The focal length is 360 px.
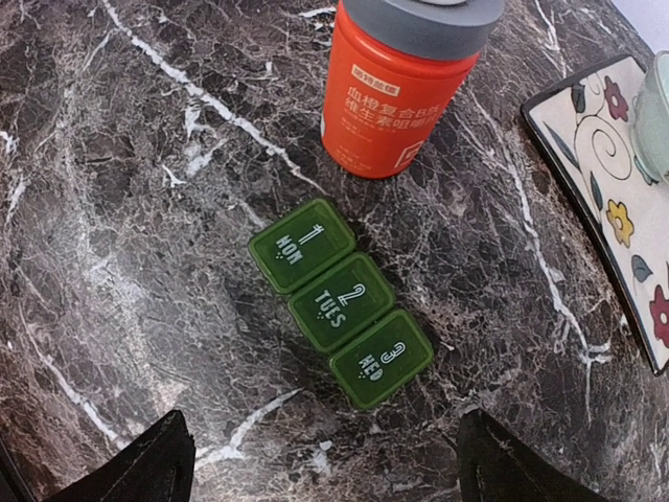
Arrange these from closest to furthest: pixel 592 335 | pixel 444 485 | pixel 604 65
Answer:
pixel 444 485
pixel 592 335
pixel 604 65

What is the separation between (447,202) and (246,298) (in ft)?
0.380

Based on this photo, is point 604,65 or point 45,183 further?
point 604,65

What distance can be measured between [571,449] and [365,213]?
19.5cm

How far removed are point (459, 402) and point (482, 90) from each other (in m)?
0.190

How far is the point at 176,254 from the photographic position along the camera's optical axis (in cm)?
16.6

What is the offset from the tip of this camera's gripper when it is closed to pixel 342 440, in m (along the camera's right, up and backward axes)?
(0.008, -0.038, -0.062)

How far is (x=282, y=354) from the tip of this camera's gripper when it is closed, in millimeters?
71

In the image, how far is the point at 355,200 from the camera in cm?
18.0

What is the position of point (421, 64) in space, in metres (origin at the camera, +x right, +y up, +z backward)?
(0.029, 0.057, -0.096)

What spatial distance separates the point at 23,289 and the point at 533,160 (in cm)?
31.7

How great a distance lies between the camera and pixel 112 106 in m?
0.178

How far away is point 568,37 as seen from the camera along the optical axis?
0.761ft

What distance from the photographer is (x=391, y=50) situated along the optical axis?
0.309ft

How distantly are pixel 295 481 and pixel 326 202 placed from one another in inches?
5.25

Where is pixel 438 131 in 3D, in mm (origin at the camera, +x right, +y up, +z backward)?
(66, 70, -193)

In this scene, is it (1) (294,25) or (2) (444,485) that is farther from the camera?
(1) (294,25)

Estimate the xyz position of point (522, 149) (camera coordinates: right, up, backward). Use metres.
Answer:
(0.125, 0.065, -0.198)

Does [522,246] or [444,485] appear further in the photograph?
[522,246]

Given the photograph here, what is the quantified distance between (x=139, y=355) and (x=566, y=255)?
246 millimetres

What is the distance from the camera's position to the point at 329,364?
0.460ft

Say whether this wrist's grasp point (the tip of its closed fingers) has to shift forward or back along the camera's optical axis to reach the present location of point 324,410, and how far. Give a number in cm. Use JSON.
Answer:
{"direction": "forward", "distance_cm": 6.4}

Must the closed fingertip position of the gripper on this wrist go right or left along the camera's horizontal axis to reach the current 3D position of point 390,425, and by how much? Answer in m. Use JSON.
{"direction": "right", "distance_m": 0.032}

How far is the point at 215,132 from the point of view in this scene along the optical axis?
180mm

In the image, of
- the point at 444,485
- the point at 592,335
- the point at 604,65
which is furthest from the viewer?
the point at 604,65

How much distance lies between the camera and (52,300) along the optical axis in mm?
154

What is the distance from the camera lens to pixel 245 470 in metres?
0.148
